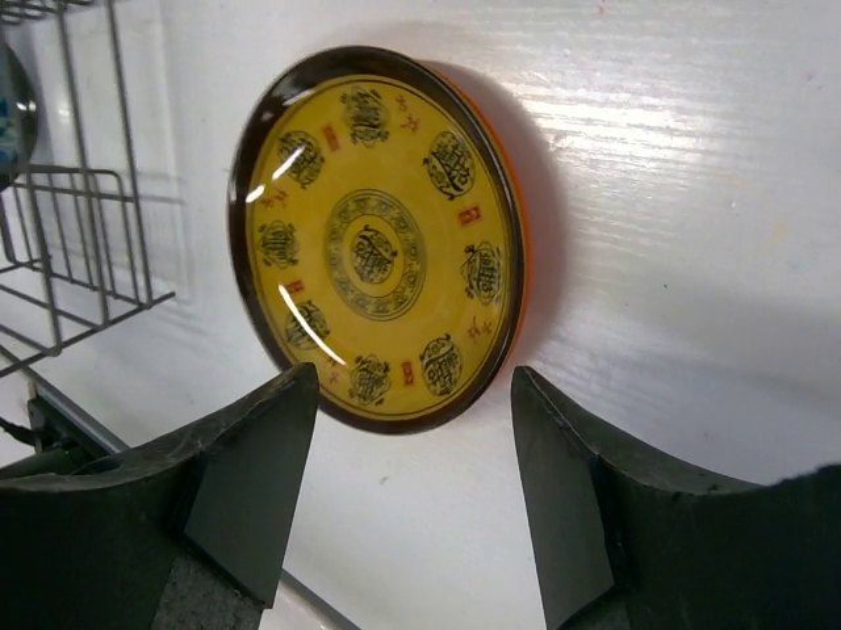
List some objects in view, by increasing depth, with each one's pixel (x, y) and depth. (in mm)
- yellow plate: [377, 243], 210 mm
- metal wire rack: [75, 261], 391 mm

